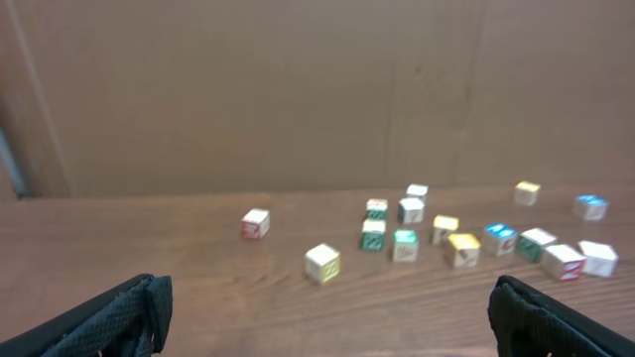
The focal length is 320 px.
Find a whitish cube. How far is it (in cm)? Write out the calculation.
Location: (598, 252)
Opposite edges: (594, 275), (599, 243)
Size in the image = sqrt((599 - 594)**2 + (275 - 243)**2) = 32 px
True size ~ 4.1 cm
Distance from the camera = focal length * true size / size in the image = 320 * 4.1 / 32 = 41.0 cm
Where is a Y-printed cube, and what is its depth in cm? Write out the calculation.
Location: (322, 259)
Opposite edges: (322, 244), (322, 283)
Size in the image = 283 - 244 = 39 px
True size ~ 4.7 cm
Distance from the camera = focal length * true size / size in the image = 320 * 4.7 / 39 = 38.6 cm
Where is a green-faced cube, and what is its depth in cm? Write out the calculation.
Location: (537, 239)
Opposite edges: (523, 255), (544, 230)
Size in the image = sqrt((544 - 523)**2 + (255 - 230)**2) = 33 px
True size ~ 4.6 cm
Distance from the camera = focal length * true size / size in the image = 320 * 4.6 / 33 = 44.6 cm
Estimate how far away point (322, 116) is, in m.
0.606
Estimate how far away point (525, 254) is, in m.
0.439
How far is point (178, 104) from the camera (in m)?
0.601
